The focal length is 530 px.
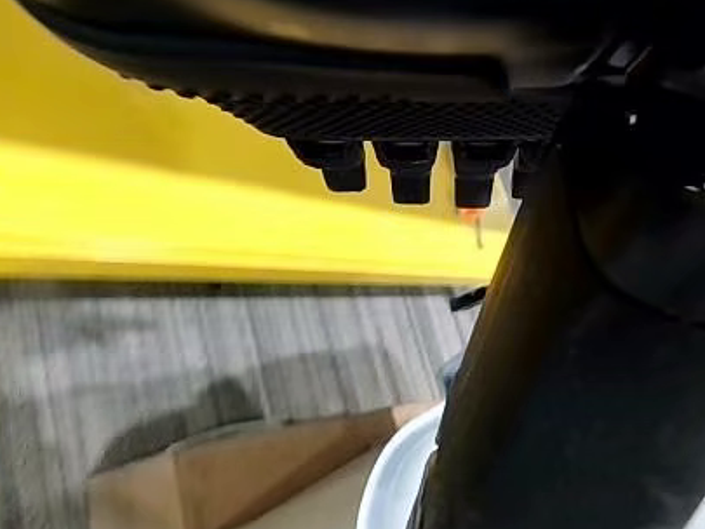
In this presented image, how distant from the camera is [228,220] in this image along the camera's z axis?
0.55 metres

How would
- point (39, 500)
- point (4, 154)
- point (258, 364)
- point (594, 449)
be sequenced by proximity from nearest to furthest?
point (594, 449)
point (4, 154)
point (39, 500)
point (258, 364)

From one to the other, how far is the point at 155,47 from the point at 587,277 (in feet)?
0.21

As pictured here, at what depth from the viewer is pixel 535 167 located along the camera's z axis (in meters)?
0.09

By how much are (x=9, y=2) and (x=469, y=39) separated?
0.53m

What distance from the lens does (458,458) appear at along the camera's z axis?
0.10 meters

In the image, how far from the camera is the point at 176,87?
0.08m

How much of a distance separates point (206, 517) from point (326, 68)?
468 millimetres

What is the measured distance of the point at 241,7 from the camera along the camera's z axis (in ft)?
0.22

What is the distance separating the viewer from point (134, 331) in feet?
2.17

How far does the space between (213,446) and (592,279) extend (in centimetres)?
46.6

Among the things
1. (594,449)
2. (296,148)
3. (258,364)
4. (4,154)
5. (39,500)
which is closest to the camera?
(594,449)

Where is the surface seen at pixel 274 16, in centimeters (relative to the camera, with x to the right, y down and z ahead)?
(-0.9, -3.0, 6.5)

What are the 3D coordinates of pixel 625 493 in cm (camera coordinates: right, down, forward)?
(4.4, 3.8, 8.2)

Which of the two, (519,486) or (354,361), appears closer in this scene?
(519,486)

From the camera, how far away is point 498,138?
0.08m

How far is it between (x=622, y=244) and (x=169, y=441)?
657mm

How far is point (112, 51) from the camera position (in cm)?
7.3

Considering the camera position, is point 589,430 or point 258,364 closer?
point 589,430

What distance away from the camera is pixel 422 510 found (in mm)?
112

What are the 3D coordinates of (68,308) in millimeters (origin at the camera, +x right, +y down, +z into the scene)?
(-291, 45, 629)

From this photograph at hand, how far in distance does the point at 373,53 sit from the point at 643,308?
0.170 ft

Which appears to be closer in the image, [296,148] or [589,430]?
[589,430]
